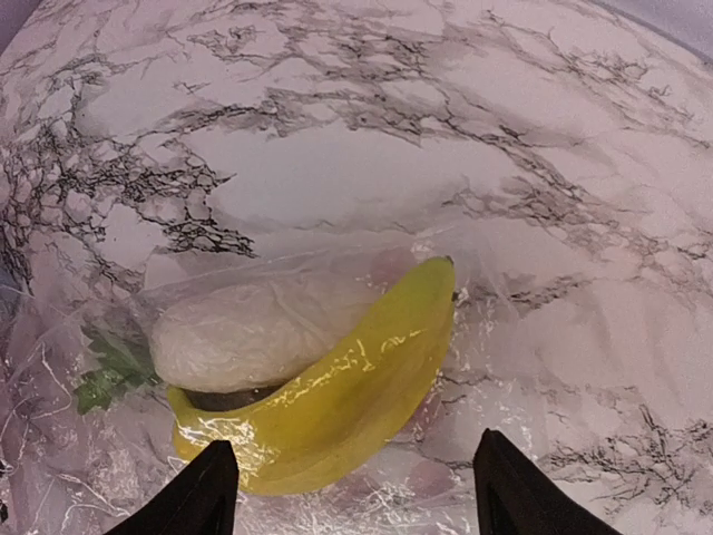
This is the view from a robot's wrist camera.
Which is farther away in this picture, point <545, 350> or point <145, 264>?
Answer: That would be point <145, 264>.
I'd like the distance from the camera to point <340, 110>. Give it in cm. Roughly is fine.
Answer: Roughly 24cm.
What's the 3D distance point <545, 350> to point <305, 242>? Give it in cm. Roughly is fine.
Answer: The distance is about 15cm.
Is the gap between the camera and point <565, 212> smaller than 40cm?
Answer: yep
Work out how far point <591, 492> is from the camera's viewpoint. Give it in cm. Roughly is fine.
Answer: Approximately 17cm.
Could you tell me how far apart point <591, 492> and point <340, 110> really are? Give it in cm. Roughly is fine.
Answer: Looks like 29cm.
